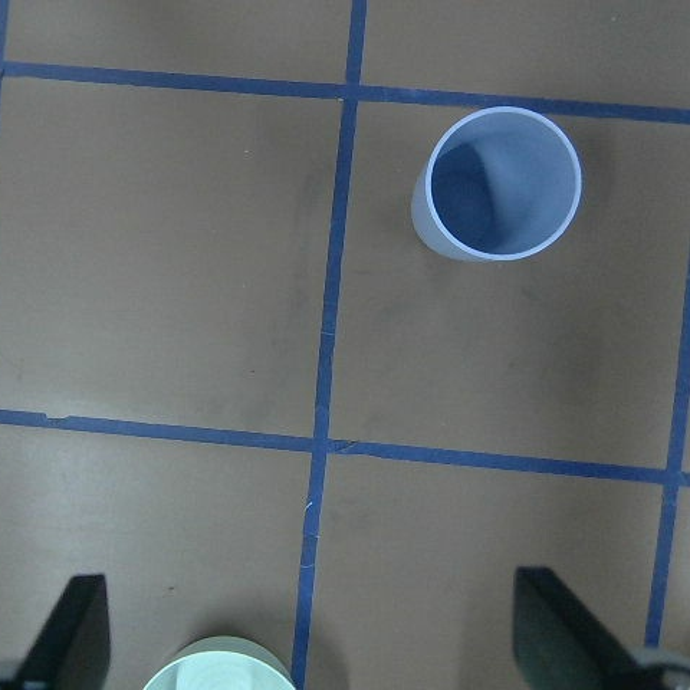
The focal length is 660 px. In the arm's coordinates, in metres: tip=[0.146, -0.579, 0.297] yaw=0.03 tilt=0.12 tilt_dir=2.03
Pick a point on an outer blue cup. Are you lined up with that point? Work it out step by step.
Outer blue cup: at (499, 183)
Where the gripper would land: (299, 438)
Gap right in the image ≈ 0.129 m
Gap up in the image ≈ 0.164 m
Image right, in the arm's axes = (cos(yaw), sin(yaw)) = (cos(0.03), sin(0.03)) = (1.000, 0.030)
Image up, in the arm's axes = (-sin(yaw), cos(yaw)) = (-0.030, 1.000)
Move = gap right × image right + gap up × image up = 0.129 × (1.000, 0.030) + 0.164 × (-0.030, 1.000) = (0.124, 0.168) m
Goal = tip + move = (0.146, -0.579) + (0.124, 0.168) = (0.270, -0.411) m
Distance to move = √(0.124² + 0.168²) = 0.209 m
Lined up (within 0.02 m)? 0.209 ≥ 0.02, so no
